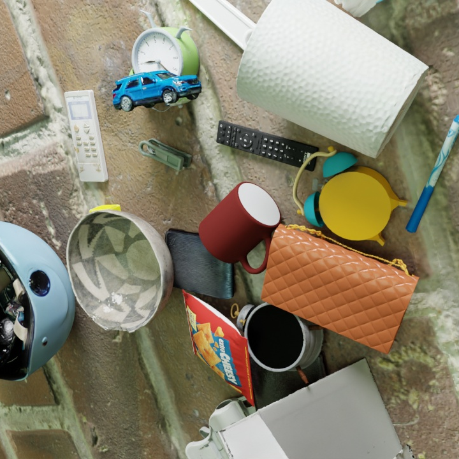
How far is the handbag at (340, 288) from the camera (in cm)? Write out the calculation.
Endpoints: (267, 259), (404, 314)
True size: about 18.0 cm
Size in the image = sqrt((404 - 267)^2 + (314 - 259)^2) = 148 px
Focal length: about 580 px
Depth = focal length * true size / size in the image = 580 * 18.0 / 148 = 70.5 cm
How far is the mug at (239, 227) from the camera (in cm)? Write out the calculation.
Endpoints: (259, 186), (225, 262)
True size: about 10.8 cm
Size in the image = sqrt((259 - 225)^2 + (262 - 186)^2) = 83 px
Depth = focal length * true size / size in the image = 580 * 10.8 / 83 = 75.5 cm
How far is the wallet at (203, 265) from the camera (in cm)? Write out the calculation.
Endpoints: (196, 233), (196, 294)
True size: about 8.7 cm
Size in the image = 294 - 233 = 61 px
Depth = focal length * true size / size in the image = 580 * 8.7 / 61 = 82.7 cm
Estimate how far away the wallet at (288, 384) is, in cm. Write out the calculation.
Endpoints: (251, 381), (327, 372)
True size: about 10.8 cm
Size in the image = sqrt((327 - 251)^2 + (381 - 372)^2) = 77 px
Depth = focal length * true size / size in the image = 580 * 10.8 / 77 = 81.4 cm
